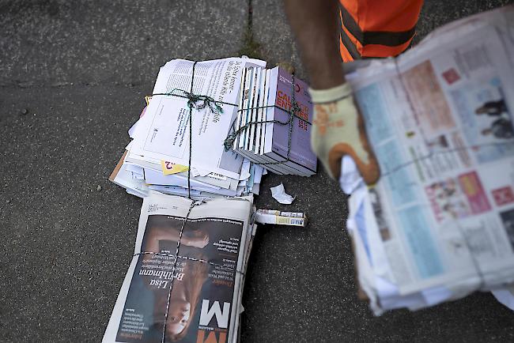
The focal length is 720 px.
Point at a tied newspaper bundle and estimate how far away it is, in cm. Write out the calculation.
Location: (189, 133)
Edge pixels: (165, 192), (221, 59)
Apparent size = sqrt((221 - 165)**2 + (192 - 59)**2) = 144 px
Actual size ~ 32.0 cm
Distance = focal length * actual size / apparent size = 720 * 32.0 / 144 = 160.0 cm
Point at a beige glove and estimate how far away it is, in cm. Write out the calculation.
Location: (341, 133)
Edge pixels: (323, 90), (367, 183)
Apparent size = sqrt((367 - 323)**2 + (183 - 90)**2) = 103 px
Actual size ~ 16.7 cm
Distance = focal length * actual size / apparent size = 720 * 16.7 / 103 = 116.7 cm
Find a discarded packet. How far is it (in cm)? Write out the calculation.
Location: (281, 217)
Edge pixels: (255, 215), (306, 220)
Apparent size = sqrt((306 - 255)**2 + (220 - 215)**2) = 51 px
Actual size ~ 11.2 cm
Distance = focal length * actual size / apparent size = 720 * 11.2 / 51 = 158.1 cm
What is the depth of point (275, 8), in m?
1.834
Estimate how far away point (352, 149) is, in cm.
115.5
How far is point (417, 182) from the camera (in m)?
1.123
